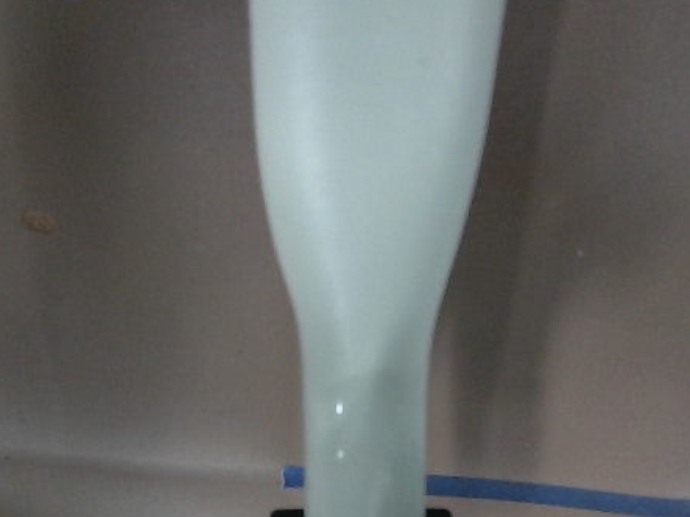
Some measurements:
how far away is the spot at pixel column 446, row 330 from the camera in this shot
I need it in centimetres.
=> ~22.0 centimetres.
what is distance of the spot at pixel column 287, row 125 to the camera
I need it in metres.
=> ~0.134 metres.
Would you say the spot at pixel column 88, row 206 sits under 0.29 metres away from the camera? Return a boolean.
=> True
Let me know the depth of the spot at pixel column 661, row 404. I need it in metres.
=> ~0.234 metres.
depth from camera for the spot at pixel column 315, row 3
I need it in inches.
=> ~5.0 inches.
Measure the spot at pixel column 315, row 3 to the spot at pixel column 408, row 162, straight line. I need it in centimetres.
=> ~3.2 centimetres.
